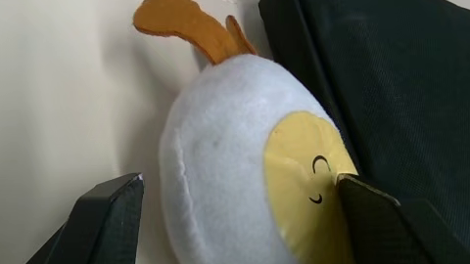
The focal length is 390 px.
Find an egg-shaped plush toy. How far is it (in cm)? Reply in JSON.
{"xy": [255, 236], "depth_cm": 8.9}
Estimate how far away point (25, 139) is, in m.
0.109
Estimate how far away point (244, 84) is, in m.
0.108
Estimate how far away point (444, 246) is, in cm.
6.5
